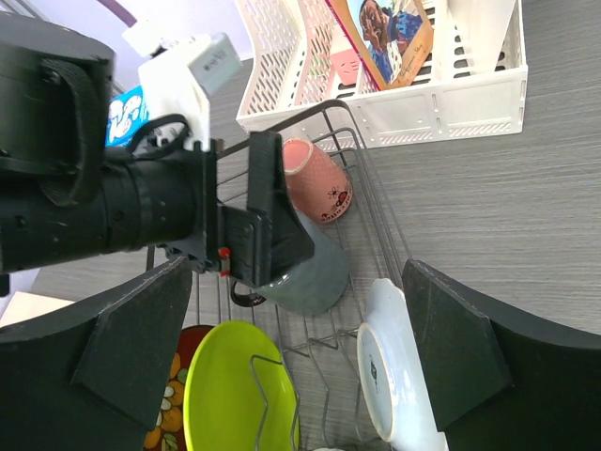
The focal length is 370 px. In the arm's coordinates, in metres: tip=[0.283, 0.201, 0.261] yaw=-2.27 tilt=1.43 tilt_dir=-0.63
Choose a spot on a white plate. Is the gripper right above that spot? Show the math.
White plate: pixel (392, 382)
Going straight down, the gripper lands at: (381, 340)
Error right in the picture ≈ 0.005 m
Error up in the picture ≈ -0.027 m
Picture right, in the arm's axes = (cos(yaw), sin(yaw)) = (cos(-2.27), sin(-2.27)) = (-0.644, -0.765)
Picture up, in the arm's axes = (-sin(yaw), cos(yaw)) = (0.765, -0.644)
Move = error right × picture right + error up × picture up = 0.005 × (-0.644, -0.765) + (-0.027) × (0.765, -0.644) = (-0.024, 0.014) m
Target = tip + move = (0.283, 0.201) + (-0.024, 0.014) = (0.259, 0.215) m
Length of the move = √((-0.024)² + 0.014²) = 0.028 m
Lined up (within 0.02 m)? 0.028 ≥ 0.02, so no
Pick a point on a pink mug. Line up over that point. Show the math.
Pink mug: pixel (320, 188)
Going straight down, the gripper lands at: (381, 340)
Error right in the picture ≈ -0.053 m
Error up in the picture ≈ 0.164 m
Picture right, in the arm's axes = (cos(yaw), sin(yaw)) = (cos(-2.27), sin(-2.27)) = (-0.644, -0.765)
Picture up, in the arm's axes = (-sin(yaw), cos(yaw)) = (0.765, -0.644)
Move = error right × picture right + error up × picture up = -0.053 × (-0.644, -0.765) + 0.164 × (0.765, -0.644) = (0.160, -0.065) m
Target = tip + move = (0.283, 0.201) + (0.160, -0.065) = (0.443, 0.136) m
Length of the move = √(0.160² + (-0.065)²) = 0.173 m
Lined up already (within 0.02 m)? 0.173 ≥ 0.02, so no
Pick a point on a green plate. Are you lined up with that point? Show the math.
Green plate: pixel (223, 404)
Going straight down, the gripper lands at: (381, 340)
Error right in the picture ≈ -0.129 m
Error up in the picture ≈ -0.035 m
Picture right, in the arm's axes = (cos(yaw), sin(yaw)) = (cos(-2.27), sin(-2.27)) = (-0.644, -0.765)
Picture up, in the arm's axes = (-sin(yaw), cos(yaw)) = (0.765, -0.644)
Move = error right × picture right + error up × picture up = -0.129 × (-0.644, -0.765) + (-0.035) × (0.765, -0.644) = (0.056, 0.121) m
Target = tip + move = (0.283, 0.201) + (0.056, 0.121) = (0.339, 0.322) m
Length of the move = √(0.056² + 0.121²) = 0.133 m
Lined up (within 0.02 m)? 0.133 ≥ 0.02, so no
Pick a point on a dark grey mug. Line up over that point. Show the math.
Dark grey mug: pixel (314, 286)
Going straight down, the gripper lands at: (381, 340)
Error right in the picture ≈ -0.065 m
Error up in the picture ≈ 0.064 m
Picture right, in the arm's axes = (cos(yaw), sin(yaw)) = (cos(-2.27), sin(-2.27)) = (-0.644, -0.765)
Picture up, in the arm's axes = (-sin(yaw), cos(yaw)) = (0.765, -0.644)
Move = error right × picture right + error up × picture up = -0.065 × (-0.644, -0.765) + 0.064 × (0.765, -0.644) = (0.091, 0.009) m
Target = tip + move = (0.283, 0.201) + (0.091, 0.009) = (0.374, 0.210) m
Length of the move = √(0.091² + 0.009²) = 0.091 m
Lined up already (within 0.02 m)? 0.091 ≥ 0.02, so no
